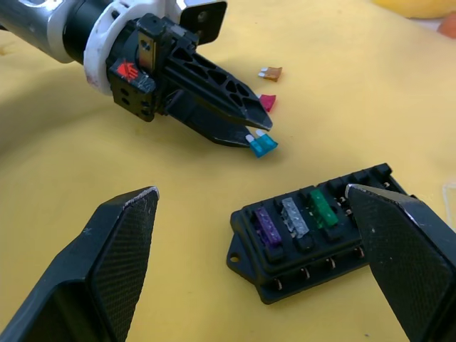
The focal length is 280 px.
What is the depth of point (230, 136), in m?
0.214
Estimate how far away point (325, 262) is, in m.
0.153
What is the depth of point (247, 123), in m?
0.192
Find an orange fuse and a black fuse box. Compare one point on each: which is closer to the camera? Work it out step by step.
Orange fuse: at (272, 72), depth ≈ 27.4 cm
Black fuse box: at (318, 232), depth ≈ 14.8 cm
Depths: 14.8 < 27.4
Answer: black fuse box
